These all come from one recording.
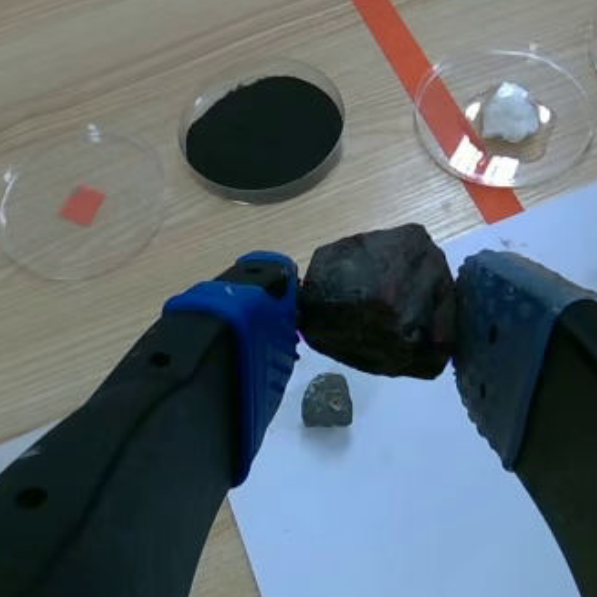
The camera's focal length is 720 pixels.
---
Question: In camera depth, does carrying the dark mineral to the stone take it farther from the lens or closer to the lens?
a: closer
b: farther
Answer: b

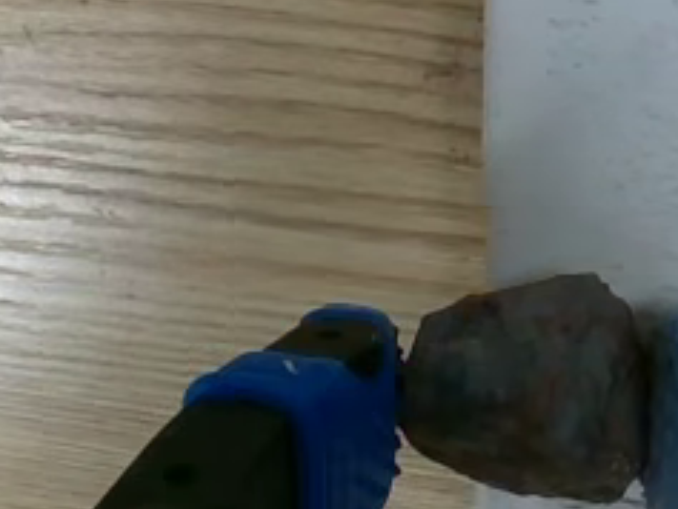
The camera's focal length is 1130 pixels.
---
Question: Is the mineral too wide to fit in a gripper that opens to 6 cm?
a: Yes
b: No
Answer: b

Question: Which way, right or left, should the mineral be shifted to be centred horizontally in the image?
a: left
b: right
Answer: a

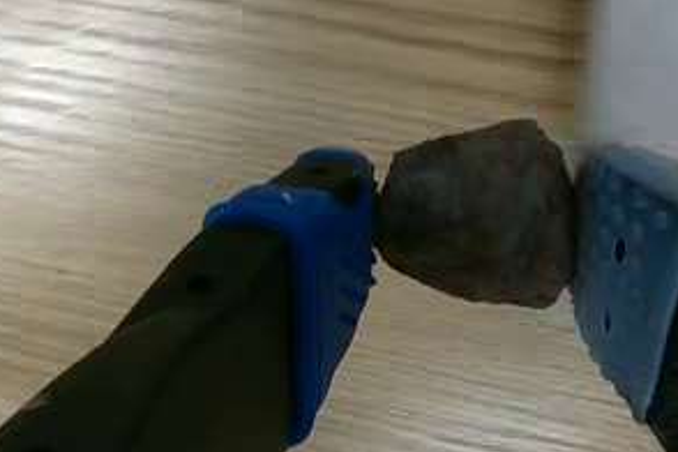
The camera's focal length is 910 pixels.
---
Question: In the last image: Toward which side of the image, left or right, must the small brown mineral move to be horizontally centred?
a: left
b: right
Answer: a

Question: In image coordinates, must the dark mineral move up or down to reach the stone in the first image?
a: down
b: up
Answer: a

